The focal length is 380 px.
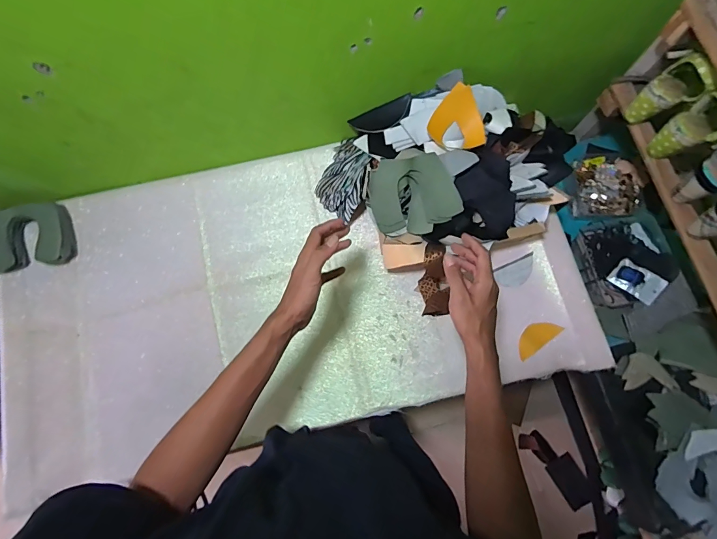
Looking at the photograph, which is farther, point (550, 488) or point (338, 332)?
point (550, 488)

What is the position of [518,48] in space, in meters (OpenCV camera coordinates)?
(0.315, -0.433, 0.729)

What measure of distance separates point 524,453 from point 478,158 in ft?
3.964

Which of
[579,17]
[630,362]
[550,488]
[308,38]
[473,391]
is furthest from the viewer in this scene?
[550,488]

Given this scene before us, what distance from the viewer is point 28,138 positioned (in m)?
0.649

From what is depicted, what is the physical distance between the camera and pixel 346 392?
759 millimetres

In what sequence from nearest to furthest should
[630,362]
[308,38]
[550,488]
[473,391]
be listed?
[473,391], [308,38], [630,362], [550,488]

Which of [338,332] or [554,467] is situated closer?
[338,332]

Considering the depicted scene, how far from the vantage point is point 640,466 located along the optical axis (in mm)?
837

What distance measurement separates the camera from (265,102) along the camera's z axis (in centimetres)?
72.9

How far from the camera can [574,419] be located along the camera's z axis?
1.428 metres

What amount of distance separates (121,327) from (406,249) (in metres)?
0.595

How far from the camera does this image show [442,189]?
2.259 feet

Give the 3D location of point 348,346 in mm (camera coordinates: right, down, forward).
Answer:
(-20, 157, 779)

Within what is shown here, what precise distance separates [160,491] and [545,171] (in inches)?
29.49

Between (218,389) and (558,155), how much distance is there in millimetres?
1007

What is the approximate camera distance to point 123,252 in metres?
0.821

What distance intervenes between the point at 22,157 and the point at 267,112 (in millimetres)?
452

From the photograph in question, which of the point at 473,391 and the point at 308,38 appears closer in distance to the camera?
the point at 473,391

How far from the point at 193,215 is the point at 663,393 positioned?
1.129 metres

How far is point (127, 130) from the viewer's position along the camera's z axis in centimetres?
71.4

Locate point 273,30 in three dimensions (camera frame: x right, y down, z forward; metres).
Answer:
(-0.134, -0.378, 0.591)

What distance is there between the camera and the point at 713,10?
57.3cm
